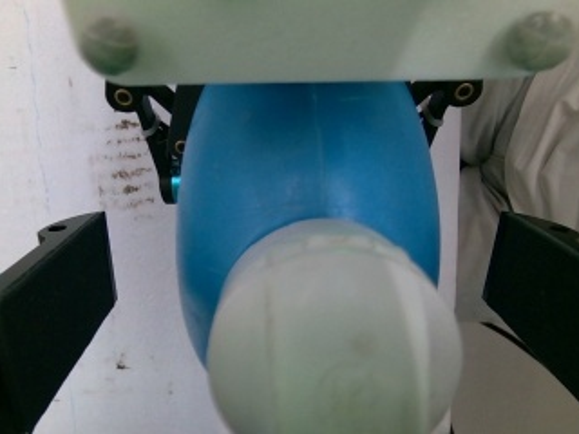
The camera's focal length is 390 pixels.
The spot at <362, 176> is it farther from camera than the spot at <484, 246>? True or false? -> false
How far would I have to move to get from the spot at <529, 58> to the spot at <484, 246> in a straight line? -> Just about 41.8 cm.
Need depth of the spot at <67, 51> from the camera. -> Close to 25.9 cm.
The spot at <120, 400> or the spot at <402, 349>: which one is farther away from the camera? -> My answer is the spot at <120, 400>.
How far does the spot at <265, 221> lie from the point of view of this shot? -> It's about 8.7 cm away.
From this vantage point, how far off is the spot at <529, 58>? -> It's about 5.2 cm away.
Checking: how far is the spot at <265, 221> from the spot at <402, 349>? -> Approximately 3.8 cm.
